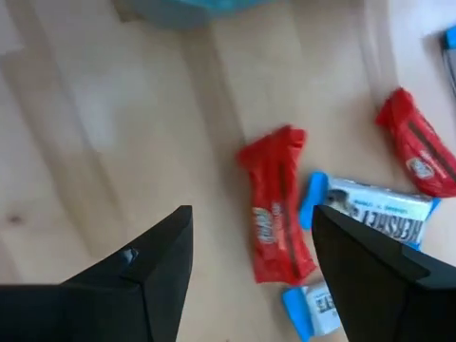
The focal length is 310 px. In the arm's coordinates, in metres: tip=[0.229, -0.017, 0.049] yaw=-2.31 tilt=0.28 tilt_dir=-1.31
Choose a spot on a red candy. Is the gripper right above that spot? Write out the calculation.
Red candy: pixel (283, 262)
Where the gripper would land: (234, 188)
Offset right in the image: about 0.024 m
Offset up in the image: about -0.036 m
Image right, in the arm's axes = (cos(yaw), sin(yaw)) = (cos(-2.31), sin(-2.31)) = (-0.674, -0.739)
Image up, in the arm's axes = (-sin(yaw), cos(yaw)) = (0.739, -0.674)
Move = offset right * image right + offset up * image up = 0.024 * (-0.674, -0.739) + (-0.036) * (0.739, -0.674) = (-0.043, 0.007) m
New position = tip + move = (0.229, -0.017) + (-0.043, 0.007) = (0.186, -0.010) m
Length of the move = sqrt((-0.043)^2 + 0.007^2) = 0.044 m
Lined up (within 0.02 m)? 0.044 >= 0.02, so no
